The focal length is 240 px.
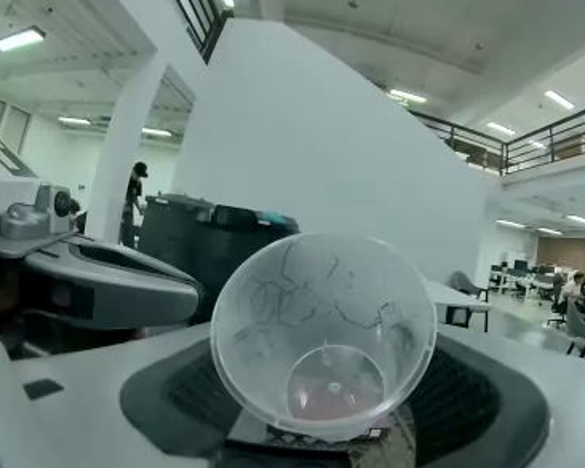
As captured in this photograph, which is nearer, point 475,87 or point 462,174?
point 462,174

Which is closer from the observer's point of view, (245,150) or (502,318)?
(245,150)

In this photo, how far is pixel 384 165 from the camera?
2.549 meters

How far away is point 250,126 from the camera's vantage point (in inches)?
101.68

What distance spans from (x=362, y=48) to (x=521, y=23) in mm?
3932

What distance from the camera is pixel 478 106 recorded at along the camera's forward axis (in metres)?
4.712

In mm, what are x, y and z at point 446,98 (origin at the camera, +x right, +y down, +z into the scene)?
(4755, -4190, 5843)

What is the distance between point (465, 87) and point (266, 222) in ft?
23.380

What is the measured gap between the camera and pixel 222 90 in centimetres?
259.4

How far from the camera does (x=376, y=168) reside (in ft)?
8.377

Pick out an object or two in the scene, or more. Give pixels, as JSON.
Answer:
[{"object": "clear plastic cup", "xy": [322, 339]}]

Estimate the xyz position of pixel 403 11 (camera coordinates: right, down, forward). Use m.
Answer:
(2.299, -4.823, 3.595)

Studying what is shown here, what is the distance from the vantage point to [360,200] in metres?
2.577

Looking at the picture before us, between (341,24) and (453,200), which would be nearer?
(453,200)

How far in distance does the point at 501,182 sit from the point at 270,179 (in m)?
4.717

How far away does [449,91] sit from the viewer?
550.7 cm

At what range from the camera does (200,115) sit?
262.4cm

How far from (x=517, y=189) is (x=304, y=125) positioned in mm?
4347
